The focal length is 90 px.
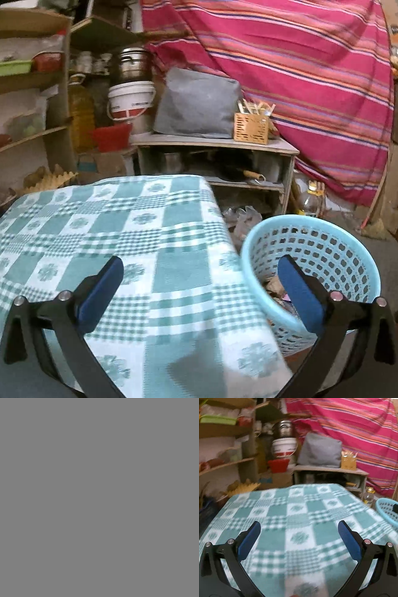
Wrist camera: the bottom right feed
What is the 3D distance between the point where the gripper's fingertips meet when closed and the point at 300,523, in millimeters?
178

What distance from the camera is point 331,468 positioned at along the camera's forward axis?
84.3 cm

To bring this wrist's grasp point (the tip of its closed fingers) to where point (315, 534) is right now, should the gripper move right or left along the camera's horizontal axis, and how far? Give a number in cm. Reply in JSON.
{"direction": "right", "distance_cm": 4.9}

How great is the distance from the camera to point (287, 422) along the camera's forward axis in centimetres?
82.4

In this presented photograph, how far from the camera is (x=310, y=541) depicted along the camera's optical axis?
0.23 meters

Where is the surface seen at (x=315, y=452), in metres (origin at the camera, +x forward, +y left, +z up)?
(0.879, -0.173, 0.465)

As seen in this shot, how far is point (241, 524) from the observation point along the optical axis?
291 mm

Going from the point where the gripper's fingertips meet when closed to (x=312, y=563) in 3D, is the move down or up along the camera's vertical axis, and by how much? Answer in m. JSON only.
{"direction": "down", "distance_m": 0.117}

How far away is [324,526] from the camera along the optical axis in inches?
11.09

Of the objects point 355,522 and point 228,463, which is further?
point 228,463

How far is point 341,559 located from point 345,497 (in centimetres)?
32.7

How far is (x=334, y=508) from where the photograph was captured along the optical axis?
0.36 meters

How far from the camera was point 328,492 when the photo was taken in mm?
509

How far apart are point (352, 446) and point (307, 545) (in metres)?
1.24

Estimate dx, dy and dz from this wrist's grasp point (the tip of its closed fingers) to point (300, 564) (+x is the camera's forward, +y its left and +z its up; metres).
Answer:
(0.040, -0.005, -0.118)

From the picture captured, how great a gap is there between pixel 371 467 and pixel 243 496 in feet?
4.88

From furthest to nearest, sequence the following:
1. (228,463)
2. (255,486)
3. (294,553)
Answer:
(255,486), (228,463), (294,553)

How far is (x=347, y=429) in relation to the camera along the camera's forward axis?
858 millimetres

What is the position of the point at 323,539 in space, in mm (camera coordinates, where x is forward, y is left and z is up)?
(235, -67, -115)

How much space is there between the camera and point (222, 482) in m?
0.66

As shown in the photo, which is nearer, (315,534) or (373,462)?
(315,534)

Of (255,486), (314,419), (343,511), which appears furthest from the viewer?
(314,419)

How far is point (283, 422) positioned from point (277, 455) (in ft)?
1.41

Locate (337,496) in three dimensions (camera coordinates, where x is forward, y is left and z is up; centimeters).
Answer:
(45.8, -20.2, 0.6)

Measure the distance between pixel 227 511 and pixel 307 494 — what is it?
1.396 feet

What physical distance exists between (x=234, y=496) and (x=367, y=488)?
1.48 m

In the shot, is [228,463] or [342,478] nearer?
[228,463]
